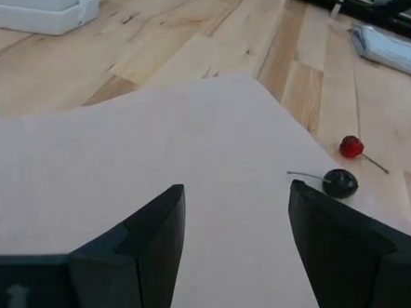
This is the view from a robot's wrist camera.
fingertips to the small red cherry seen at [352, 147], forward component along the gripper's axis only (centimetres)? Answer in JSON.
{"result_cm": 16.6}
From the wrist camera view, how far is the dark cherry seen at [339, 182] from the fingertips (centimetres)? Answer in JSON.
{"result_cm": 15.6}
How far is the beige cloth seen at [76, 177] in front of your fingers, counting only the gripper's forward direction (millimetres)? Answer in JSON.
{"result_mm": 84}
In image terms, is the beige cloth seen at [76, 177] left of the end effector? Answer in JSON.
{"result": true}
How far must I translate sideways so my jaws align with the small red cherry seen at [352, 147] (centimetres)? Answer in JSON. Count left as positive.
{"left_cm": -12.5}
